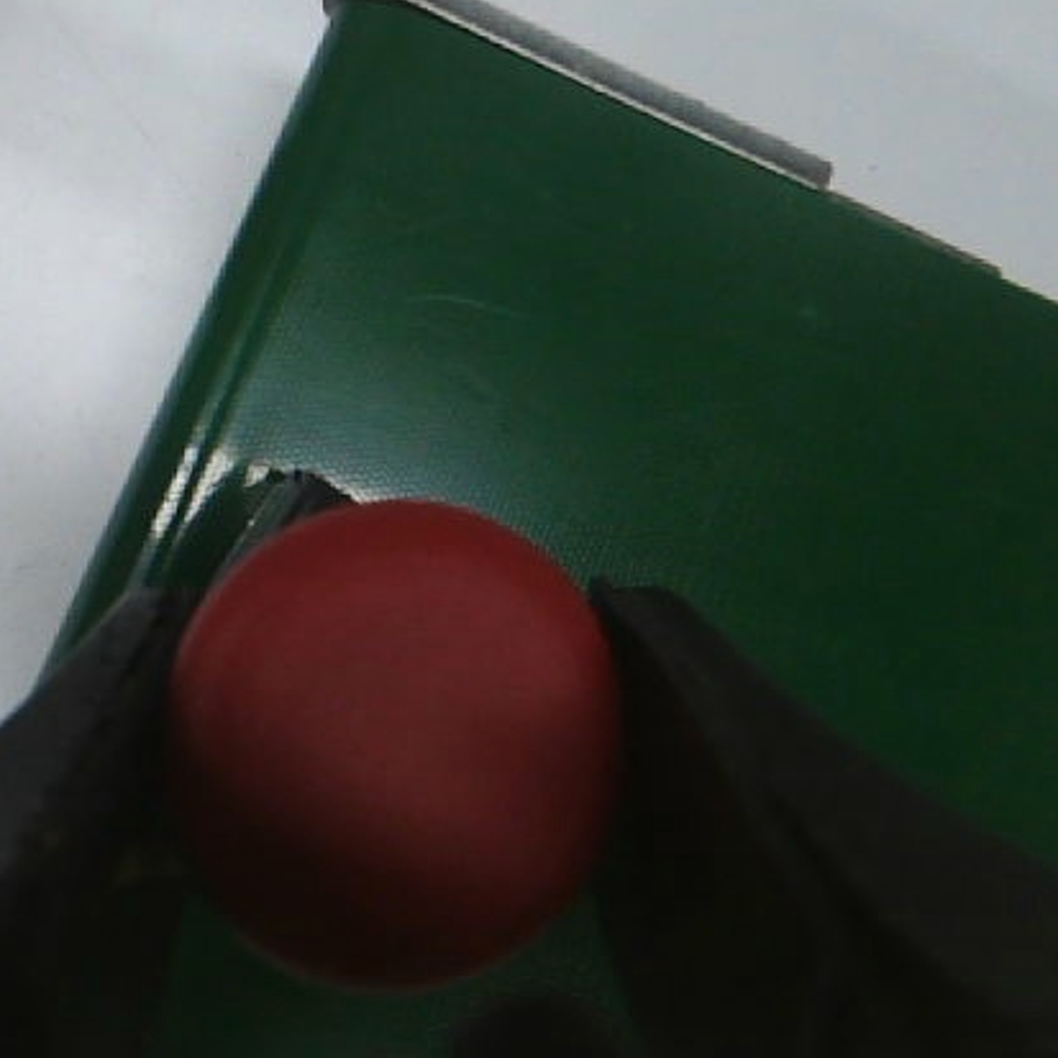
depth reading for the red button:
10 cm.
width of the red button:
4 cm.
